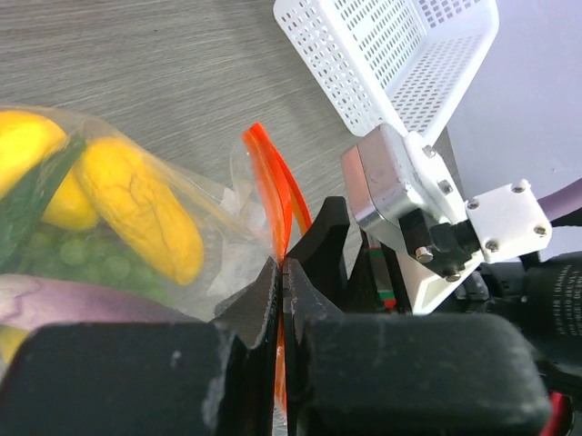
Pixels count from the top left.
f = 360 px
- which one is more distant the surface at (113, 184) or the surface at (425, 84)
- The surface at (425, 84).
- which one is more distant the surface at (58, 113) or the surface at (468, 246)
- The surface at (58, 113).
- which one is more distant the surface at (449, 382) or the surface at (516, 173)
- The surface at (516, 173).
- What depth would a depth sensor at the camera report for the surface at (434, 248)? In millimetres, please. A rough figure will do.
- 123 millimetres.
